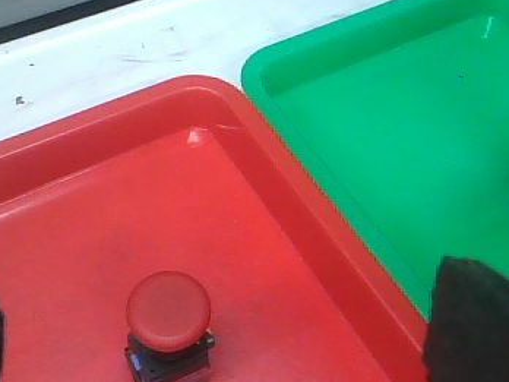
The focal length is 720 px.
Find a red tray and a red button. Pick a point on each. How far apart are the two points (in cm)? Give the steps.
Red tray: at (168, 177), depth ≈ 45.9 cm
Red button: at (168, 306), depth ≈ 32.0 cm
Difference in the image plane ≈ 5.1 cm
Depth difference = 45.9 - 32.0 = 13.9 cm
Total distance = √(difference in the image plane² + depth difference²) = √(5.1² + 13.9²) = 14.8 cm
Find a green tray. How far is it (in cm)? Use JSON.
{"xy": [413, 104], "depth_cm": 51.0}
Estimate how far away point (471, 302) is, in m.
0.097
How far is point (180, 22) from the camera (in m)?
0.557
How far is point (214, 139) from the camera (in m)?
0.480
